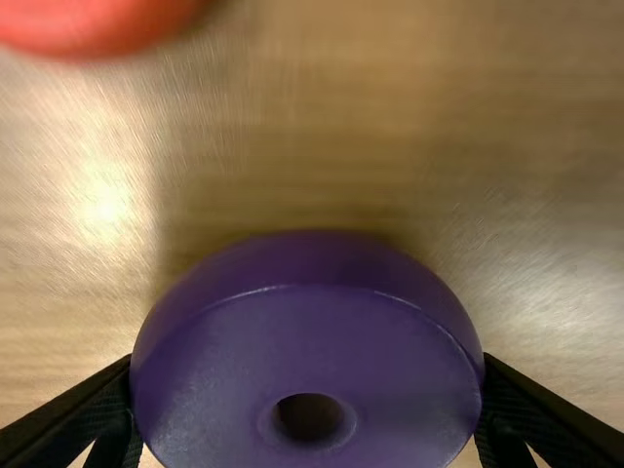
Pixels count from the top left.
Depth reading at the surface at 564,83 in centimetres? 7.5
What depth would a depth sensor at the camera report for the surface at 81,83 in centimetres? 7.1
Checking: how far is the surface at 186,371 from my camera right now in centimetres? 7.5
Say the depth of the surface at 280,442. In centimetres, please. 8.5
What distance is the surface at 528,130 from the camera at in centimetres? 7.9
